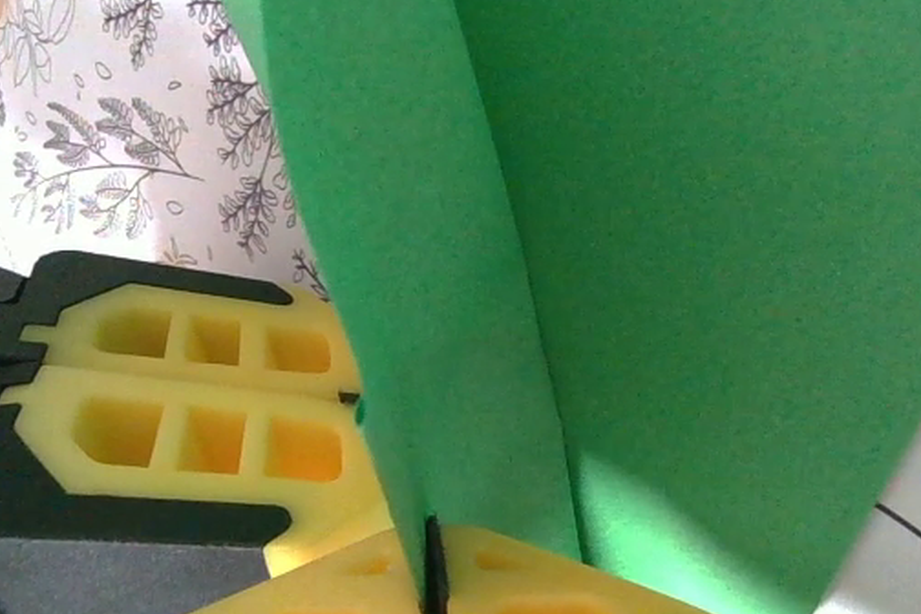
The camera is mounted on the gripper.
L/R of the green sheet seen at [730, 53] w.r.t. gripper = right
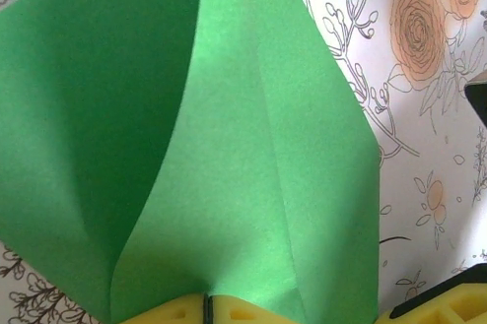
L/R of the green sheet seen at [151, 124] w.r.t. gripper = left
